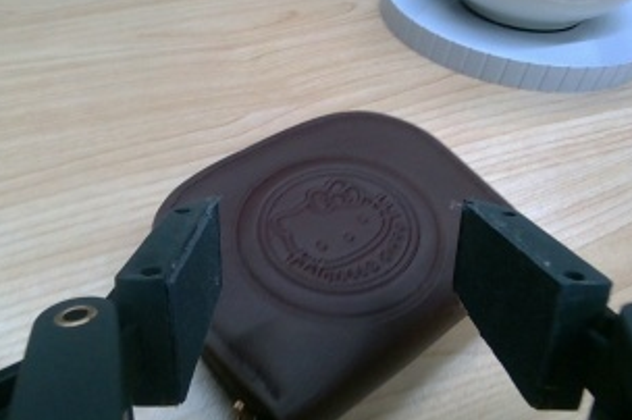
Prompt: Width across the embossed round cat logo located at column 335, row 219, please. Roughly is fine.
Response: About 5 centimetres.

